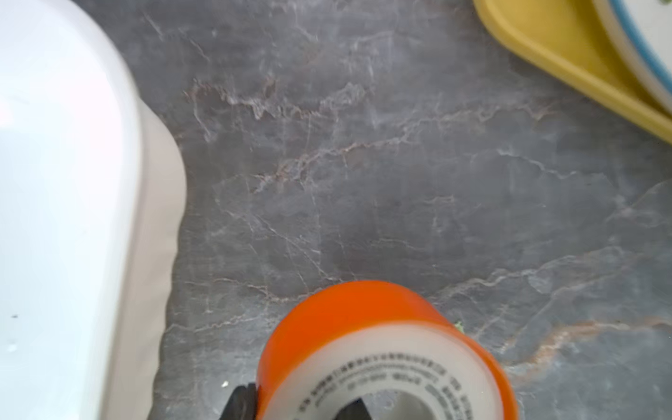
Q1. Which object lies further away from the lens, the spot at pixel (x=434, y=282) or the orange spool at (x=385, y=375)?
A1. the spot at pixel (x=434, y=282)

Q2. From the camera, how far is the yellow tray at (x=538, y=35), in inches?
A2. 5.8 inches

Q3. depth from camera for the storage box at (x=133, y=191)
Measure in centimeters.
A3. 7.6 centimeters

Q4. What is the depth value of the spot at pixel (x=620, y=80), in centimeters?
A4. 15.0 centimeters

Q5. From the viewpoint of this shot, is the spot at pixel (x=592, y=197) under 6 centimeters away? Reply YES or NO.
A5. NO

